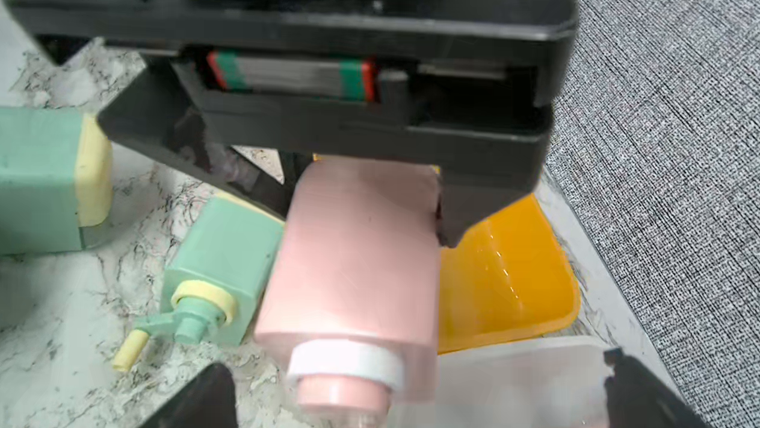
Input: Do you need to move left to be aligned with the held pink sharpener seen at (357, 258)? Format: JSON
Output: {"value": true}
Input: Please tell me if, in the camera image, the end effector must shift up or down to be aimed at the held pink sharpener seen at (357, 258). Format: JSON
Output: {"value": "up"}
